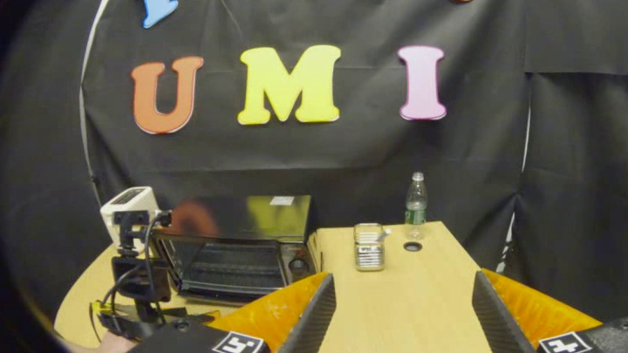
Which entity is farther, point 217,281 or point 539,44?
point 539,44

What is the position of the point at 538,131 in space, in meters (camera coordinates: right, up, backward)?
(0.852, 0.204, -0.814)

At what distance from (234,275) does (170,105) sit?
741 mm

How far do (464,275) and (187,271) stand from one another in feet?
2.06

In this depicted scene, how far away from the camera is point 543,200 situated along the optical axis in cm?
79.4

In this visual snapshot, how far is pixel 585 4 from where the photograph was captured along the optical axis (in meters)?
0.41

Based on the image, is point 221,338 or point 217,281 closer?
point 221,338

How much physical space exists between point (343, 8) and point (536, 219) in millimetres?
1192

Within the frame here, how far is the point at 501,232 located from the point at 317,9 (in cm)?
130.1

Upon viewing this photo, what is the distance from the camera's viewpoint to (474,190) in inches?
37.84

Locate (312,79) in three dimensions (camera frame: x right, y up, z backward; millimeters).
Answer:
(-20, 370, -912)

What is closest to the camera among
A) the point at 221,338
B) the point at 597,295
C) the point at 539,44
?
the point at 221,338

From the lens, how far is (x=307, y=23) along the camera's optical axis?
2.814ft

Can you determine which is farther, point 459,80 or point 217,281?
point 459,80

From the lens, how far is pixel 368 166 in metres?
0.95

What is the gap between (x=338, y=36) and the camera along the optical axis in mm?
870

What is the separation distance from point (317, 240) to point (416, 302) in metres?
0.28

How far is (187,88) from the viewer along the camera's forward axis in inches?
35.93

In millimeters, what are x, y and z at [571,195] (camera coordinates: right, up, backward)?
(850, -85, -645)

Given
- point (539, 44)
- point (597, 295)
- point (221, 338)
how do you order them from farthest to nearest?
1. point (539, 44)
2. point (597, 295)
3. point (221, 338)

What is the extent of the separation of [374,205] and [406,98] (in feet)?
1.47

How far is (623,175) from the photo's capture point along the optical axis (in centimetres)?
42.0

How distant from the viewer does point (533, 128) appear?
843 mm
